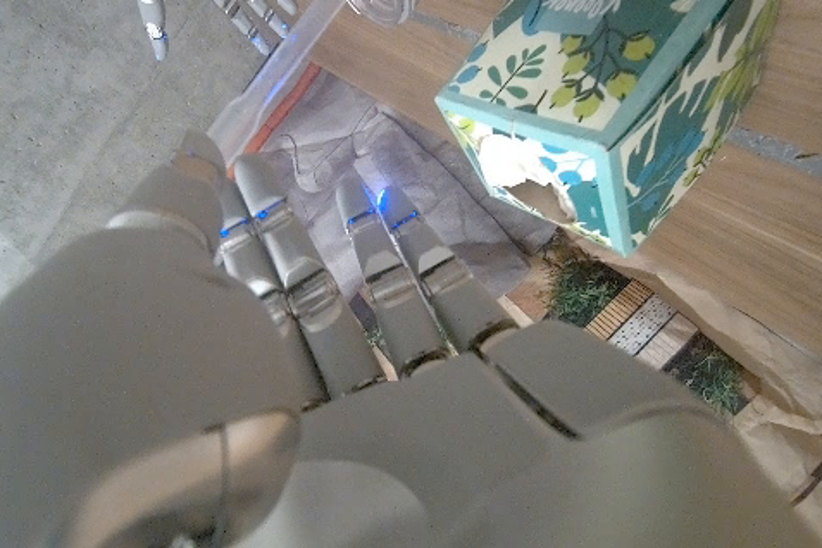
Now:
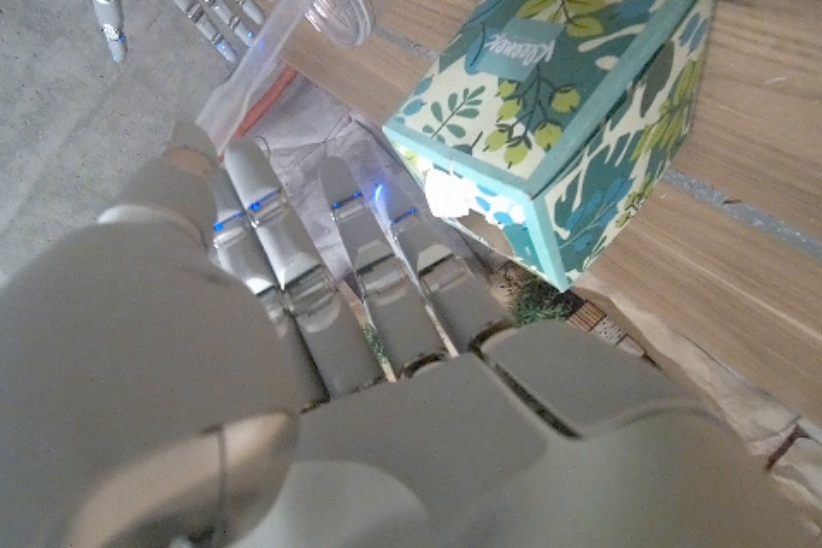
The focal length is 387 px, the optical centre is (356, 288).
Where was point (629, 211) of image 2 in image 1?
[697, 168]
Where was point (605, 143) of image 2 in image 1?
[682, 90]
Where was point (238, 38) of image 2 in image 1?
[272, 31]
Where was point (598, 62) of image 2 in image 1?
[673, 6]
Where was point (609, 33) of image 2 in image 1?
out of view
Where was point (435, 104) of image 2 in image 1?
[492, 68]
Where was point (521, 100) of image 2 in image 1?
[588, 54]
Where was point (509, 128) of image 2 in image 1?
[577, 82]
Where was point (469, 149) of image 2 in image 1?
[533, 108]
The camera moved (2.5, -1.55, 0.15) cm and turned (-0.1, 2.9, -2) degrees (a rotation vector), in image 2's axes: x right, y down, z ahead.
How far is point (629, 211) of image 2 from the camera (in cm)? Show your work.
Match in image 1: (697, 168)
Lens distortion: small, but non-square pixels can throw off triangulation
Depth ≈ 23.6 cm
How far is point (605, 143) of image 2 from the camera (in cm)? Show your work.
Match in image 1: (682, 90)
Lens distortion: small, but non-square pixels can throw off triangulation
Depth ≈ 18.1 cm
